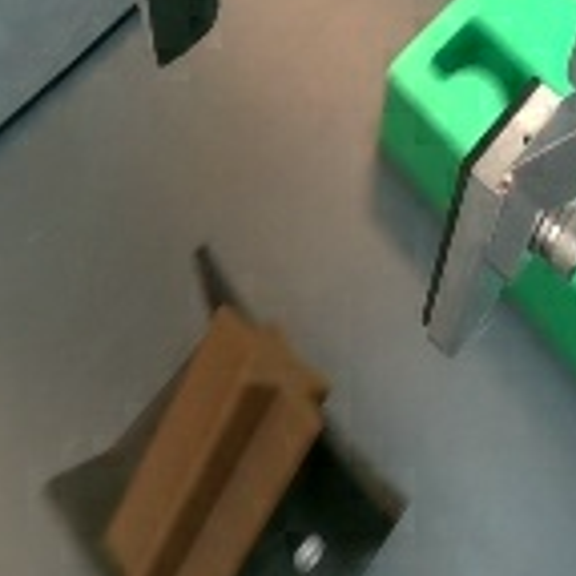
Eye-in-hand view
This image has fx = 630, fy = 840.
What's the distance from my viewpoint to the point at (445, 541), in m? No need to be exact.
Answer: 0.31
What depth does the camera see the point at (561, 50) at, in m? No need to be exact.
Answer: 0.34
Report the point-to-point distance between the point at (445, 541) and the point at (505, 376). Answer in m. No need to be exact.
Answer: 0.07
How far from the camera would you say the point at (505, 376) is, in m? No need to be exact.
Answer: 0.33
In terms of distance to the camera, which is greater: the point at (336, 545) or the point at (70, 308)?
Answer: point at (70, 308)
Need depth of the point at (541, 267) from the camera. Answer in m. No need to be exact.
Answer: 0.31
